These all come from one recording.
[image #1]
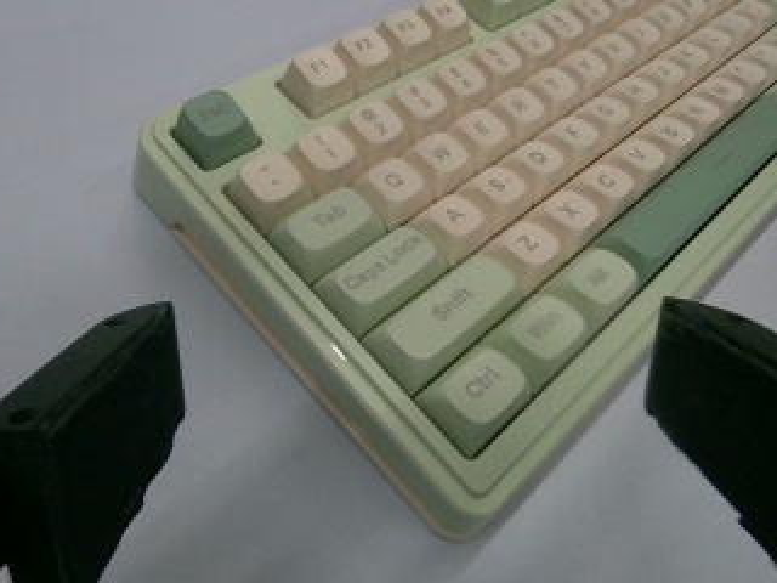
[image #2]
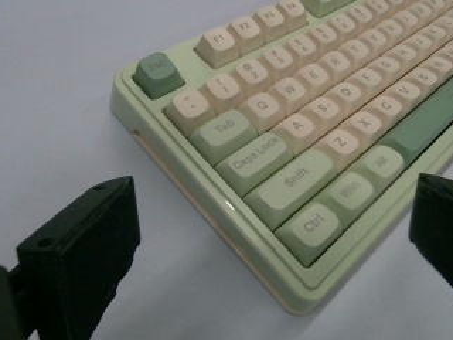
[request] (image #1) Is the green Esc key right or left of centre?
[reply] Left.
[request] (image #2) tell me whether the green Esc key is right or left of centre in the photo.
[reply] Left.
